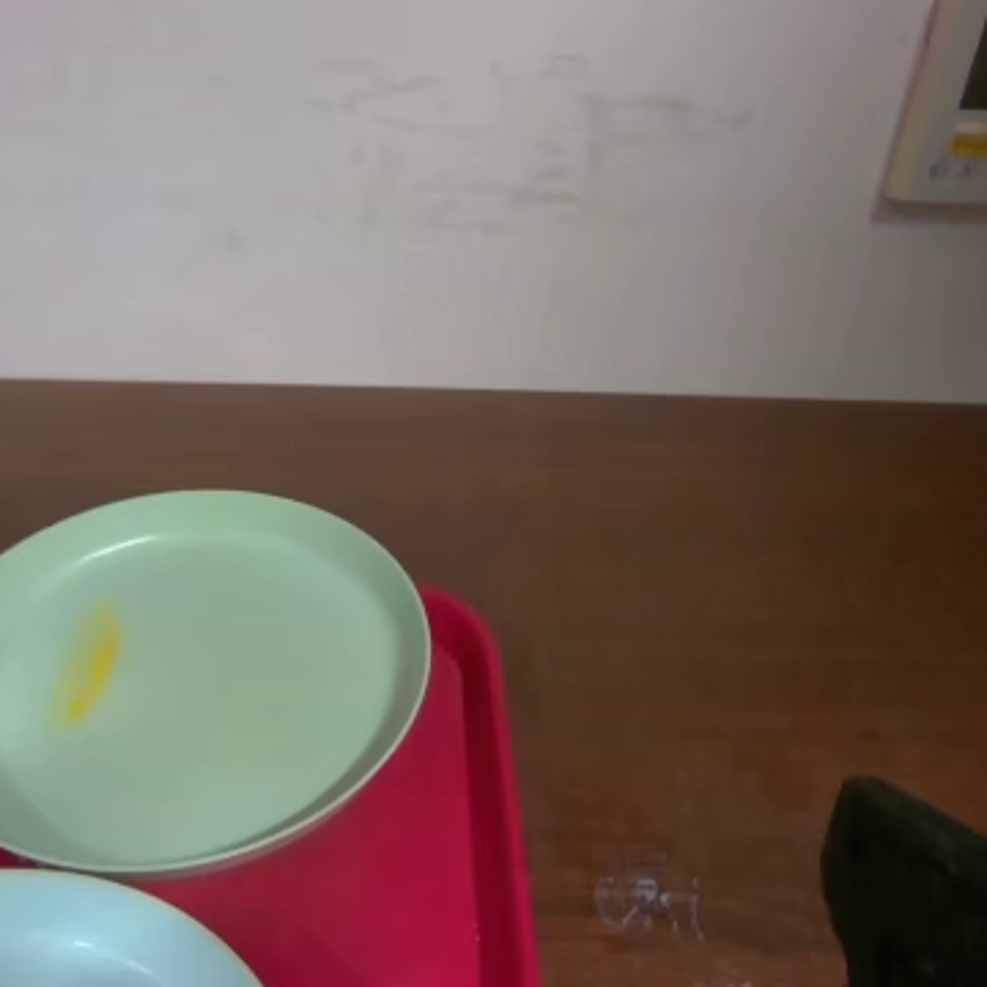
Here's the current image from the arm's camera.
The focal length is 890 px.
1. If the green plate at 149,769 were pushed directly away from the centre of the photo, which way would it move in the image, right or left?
left
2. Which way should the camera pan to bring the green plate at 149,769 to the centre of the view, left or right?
left
